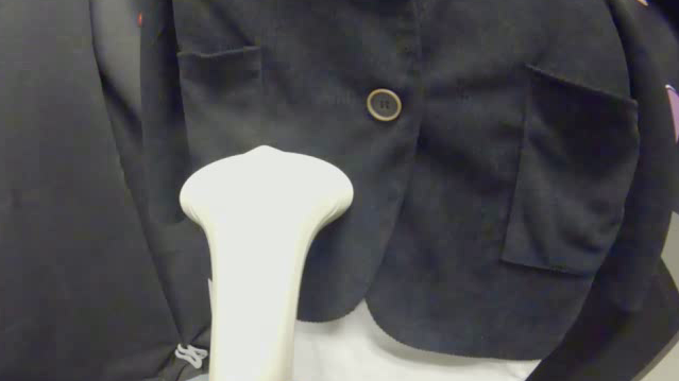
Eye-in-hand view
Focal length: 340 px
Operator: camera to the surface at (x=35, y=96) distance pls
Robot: I'd estimate 49.8 cm.
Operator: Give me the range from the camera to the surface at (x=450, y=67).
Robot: Depth: 20.6 cm.
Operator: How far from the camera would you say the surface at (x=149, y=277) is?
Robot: About 85.4 cm.
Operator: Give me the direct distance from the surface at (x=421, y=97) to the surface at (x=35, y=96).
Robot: 76.3 cm
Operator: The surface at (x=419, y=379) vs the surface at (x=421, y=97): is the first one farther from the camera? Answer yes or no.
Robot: Yes.
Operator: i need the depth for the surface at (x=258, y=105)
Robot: Roughly 24.3 cm from the viewpoint.
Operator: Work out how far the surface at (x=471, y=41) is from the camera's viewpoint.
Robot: The surface at (x=471, y=41) sits about 19.7 cm away.
